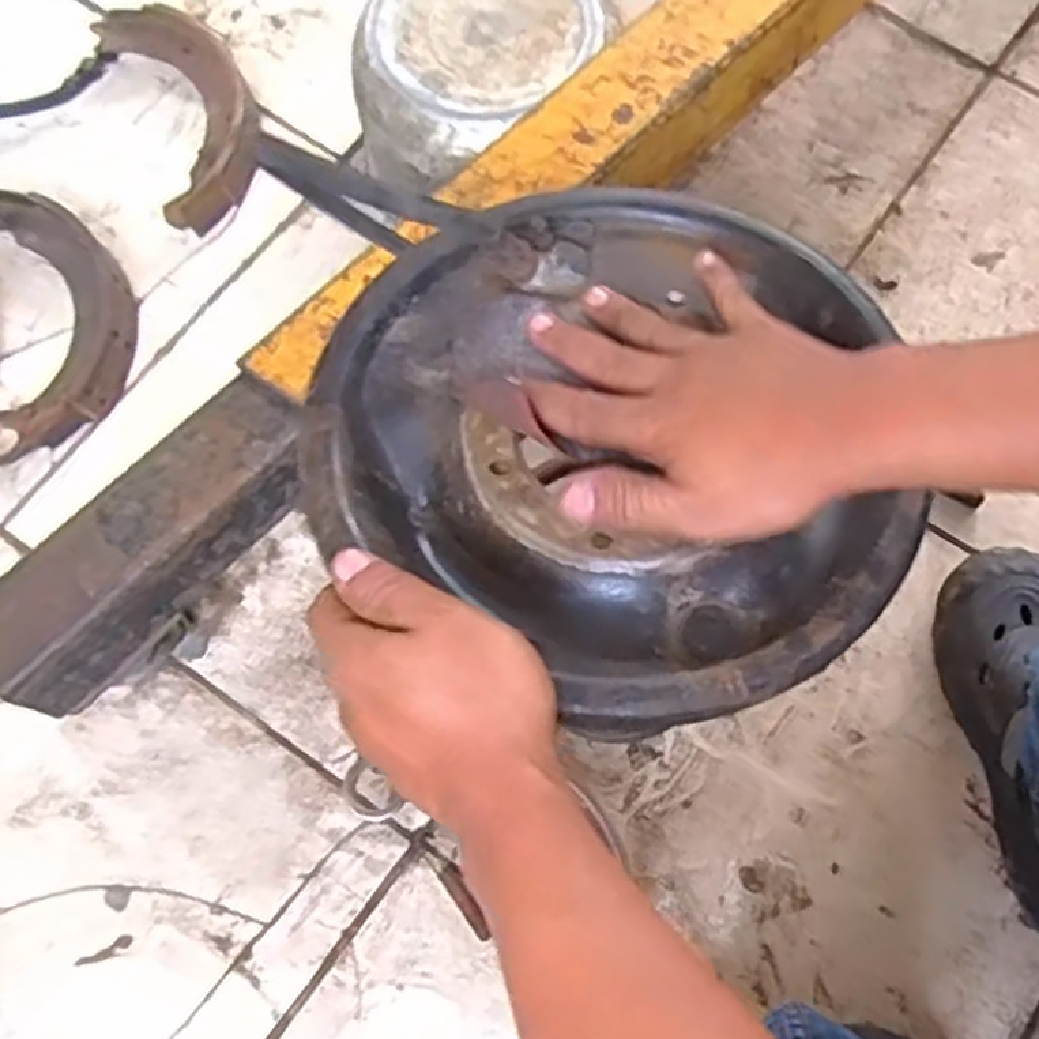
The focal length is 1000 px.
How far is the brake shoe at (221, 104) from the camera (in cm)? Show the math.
Edge pixels: (119, 10), (208, 234)
Actual span parallel to the image plane ~ 20.4 cm
Span in the image = sqrt((208 - 119)**2 + (234 - 10)**2) = 241 px
Depth = focal length * actual span / span in the image = 1000 * 20.4 / 241 = 84.6 cm
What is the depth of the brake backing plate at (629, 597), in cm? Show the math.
Edge pixels: (302, 502), (932, 502)
Actual span parallel to the image plane ~ 27.7 cm
Span in the image = 932 - 302 = 630 px
Depth = focal length * actual span / span in the image = 1000 * 27.7 / 630 = 44.0 cm
